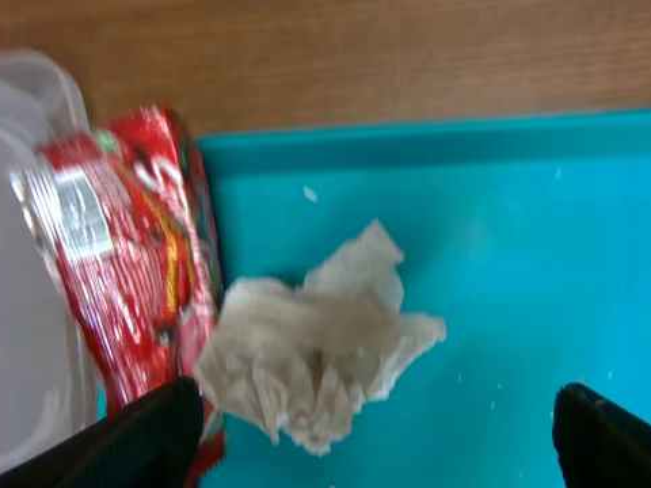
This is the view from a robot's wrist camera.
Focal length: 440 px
<question>Check whether the paper wad at (318,344) sits less than 0.025 m away from the jaw tips.</question>
<answer>No.</answer>
<question>The distance from the gripper fingertips to the snack wrapper at (134,258) is what (metres)? Number only.</question>
<answer>0.113</answer>
<question>Range to the teal tray at (596,244) (metres)? Number only.</question>
<answer>0.176</answer>
<question>which way to nudge the arm for the teal tray at (596,244), left or right</question>
<answer>right</answer>
